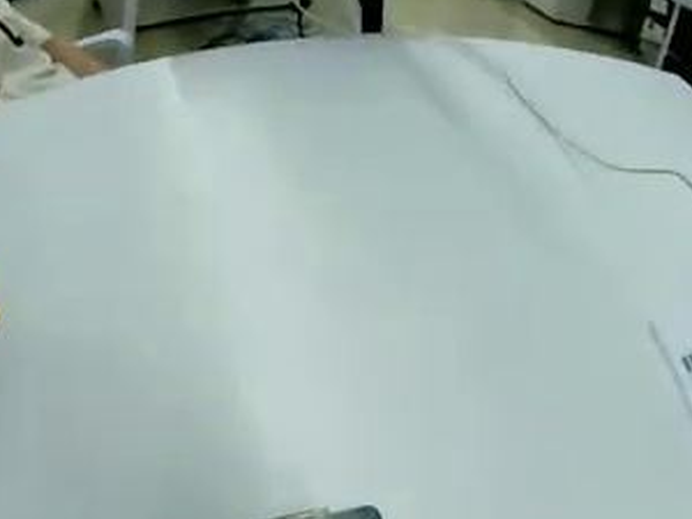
Which is the more distant of the point at 88,307 and the point at 12,61? Reply in plain English.
Answer: It would be the point at 12,61.
What is the true 3D distance from the point at 12,61 to the point at 72,510? I need it in centimeters. Reply in plain English.
Answer: It's about 85.0cm.
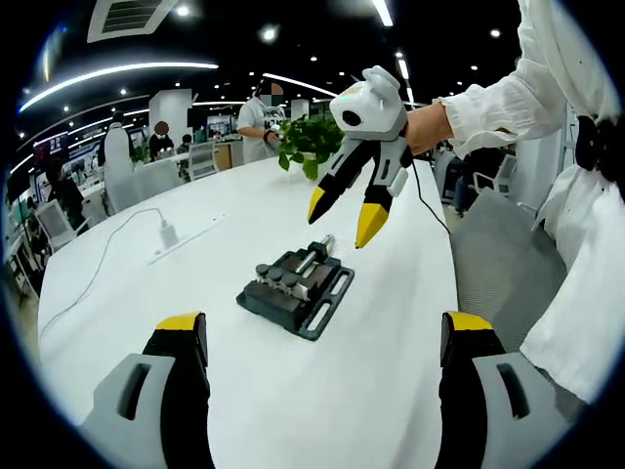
Which is the more distant of the point at 436,206 and the point at 404,353? Reply in plain English.
Answer: It would be the point at 436,206.
What is the true 3D distance from the point at 230,161 to the point at 404,353? I need it in centimeters. Reply in plain English.
Answer: It's about 549.4cm.
